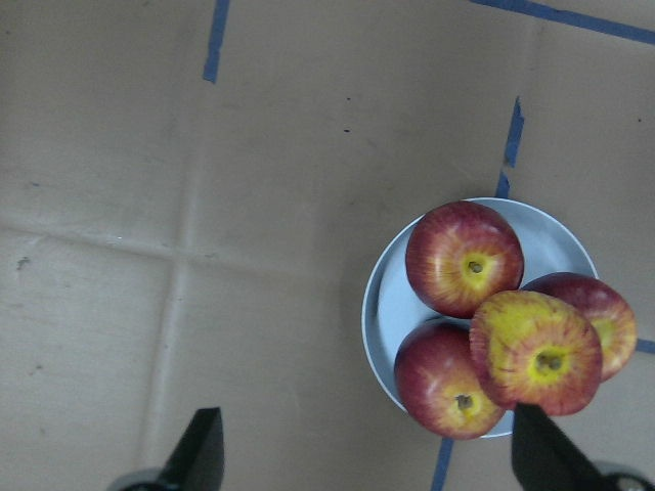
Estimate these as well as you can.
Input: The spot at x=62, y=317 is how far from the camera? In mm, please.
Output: Around 361 mm.
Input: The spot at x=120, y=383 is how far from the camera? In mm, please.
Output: Around 366 mm.
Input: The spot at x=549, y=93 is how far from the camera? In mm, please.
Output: Around 359 mm.
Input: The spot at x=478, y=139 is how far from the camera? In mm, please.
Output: Around 360 mm.
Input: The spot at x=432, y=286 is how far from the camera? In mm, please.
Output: Around 300 mm.
